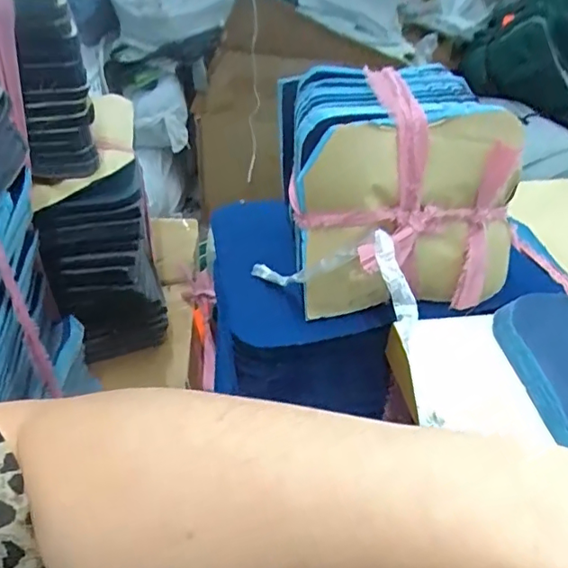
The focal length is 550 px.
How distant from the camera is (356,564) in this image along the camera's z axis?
17.5 centimetres

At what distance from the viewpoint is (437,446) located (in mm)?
178

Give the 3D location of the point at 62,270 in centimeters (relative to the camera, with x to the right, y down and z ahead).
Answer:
(-24.7, -1.5, 61.4)

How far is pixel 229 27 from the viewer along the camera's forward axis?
3.802 ft

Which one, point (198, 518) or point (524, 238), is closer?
point (198, 518)

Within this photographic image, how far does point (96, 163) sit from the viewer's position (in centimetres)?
61.7

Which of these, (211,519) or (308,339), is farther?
(308,339)

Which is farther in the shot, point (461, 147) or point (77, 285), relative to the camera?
point (77, 285)

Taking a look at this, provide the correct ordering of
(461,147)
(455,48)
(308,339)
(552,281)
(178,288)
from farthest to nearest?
(455,48) > (178,288) > (552,281) > (308,339) > (461,147)

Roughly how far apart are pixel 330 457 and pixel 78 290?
0.528 meters

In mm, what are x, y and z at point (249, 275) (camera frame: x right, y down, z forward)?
(-33, -8, 525)

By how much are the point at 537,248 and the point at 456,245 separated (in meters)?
0.148

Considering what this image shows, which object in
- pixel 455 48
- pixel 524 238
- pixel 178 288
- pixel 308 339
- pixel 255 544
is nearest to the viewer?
pixel 255 544

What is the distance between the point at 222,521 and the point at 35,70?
0.529 m

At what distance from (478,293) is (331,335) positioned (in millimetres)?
129

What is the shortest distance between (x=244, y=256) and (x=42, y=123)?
0.262 meters

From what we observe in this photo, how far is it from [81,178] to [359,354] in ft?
1.202

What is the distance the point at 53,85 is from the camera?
590mm

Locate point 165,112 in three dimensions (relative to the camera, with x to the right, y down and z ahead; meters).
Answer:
(-0.321, -0.464, 1.483)

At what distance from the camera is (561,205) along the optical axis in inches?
26.19

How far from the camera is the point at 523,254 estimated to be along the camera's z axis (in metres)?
0.564

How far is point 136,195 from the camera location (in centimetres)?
59.6

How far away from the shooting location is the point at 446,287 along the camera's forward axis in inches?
19.78
